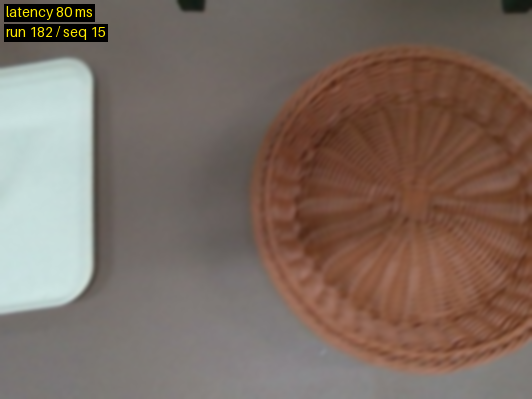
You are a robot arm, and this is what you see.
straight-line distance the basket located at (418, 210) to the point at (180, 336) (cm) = 25.2
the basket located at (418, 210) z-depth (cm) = 46.5
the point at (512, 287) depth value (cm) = 42.9
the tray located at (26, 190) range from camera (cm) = 54.0
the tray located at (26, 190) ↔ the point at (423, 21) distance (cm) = 46.0
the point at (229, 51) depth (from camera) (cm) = 55.0
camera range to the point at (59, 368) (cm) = 49.2
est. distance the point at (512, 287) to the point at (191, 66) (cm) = 39.4
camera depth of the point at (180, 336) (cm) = 48.2
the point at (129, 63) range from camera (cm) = 56.3
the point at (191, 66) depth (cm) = 55.2
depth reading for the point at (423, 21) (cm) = 52.7
